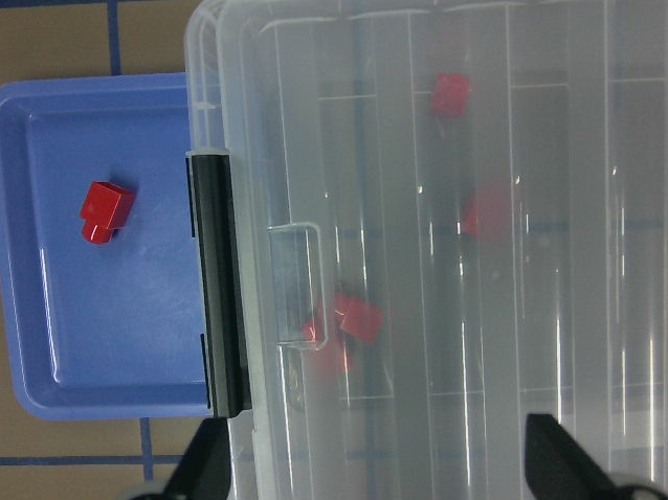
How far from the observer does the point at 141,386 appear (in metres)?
0.504

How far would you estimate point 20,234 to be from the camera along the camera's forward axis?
46.6cm

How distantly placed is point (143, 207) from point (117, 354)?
6.08 inches

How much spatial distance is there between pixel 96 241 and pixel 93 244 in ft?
0.048

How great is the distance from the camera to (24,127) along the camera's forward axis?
0.468 m

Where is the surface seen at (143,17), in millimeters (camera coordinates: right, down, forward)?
(-179, -220, 457)

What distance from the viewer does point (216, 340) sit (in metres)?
0.253

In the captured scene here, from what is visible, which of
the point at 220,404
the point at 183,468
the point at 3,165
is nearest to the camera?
the point at 183,468

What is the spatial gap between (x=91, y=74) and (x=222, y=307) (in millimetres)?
340

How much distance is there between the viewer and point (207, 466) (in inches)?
4.83

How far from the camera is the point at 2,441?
0.515m

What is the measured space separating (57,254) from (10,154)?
0.339 feet

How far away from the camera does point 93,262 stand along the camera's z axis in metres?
0.488

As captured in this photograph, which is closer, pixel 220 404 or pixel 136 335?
pixel 220 404

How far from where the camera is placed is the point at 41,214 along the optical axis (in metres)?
0.482

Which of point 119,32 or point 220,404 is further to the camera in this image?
point 119,32

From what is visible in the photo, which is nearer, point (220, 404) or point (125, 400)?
point (220, 404)

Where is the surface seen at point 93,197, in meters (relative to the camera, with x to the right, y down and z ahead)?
(-0.228, -0.050, 0.461)

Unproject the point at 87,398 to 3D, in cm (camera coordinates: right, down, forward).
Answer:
(-25.4, 15.3, 50.0)

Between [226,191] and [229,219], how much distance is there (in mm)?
14

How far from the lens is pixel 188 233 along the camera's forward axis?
0.482 m

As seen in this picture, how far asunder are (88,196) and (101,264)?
7.1 cm

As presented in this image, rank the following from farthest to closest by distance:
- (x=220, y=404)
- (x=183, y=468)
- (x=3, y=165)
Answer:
(x=3, y=165) > (x=220, y=404) > (x=183, y=468)
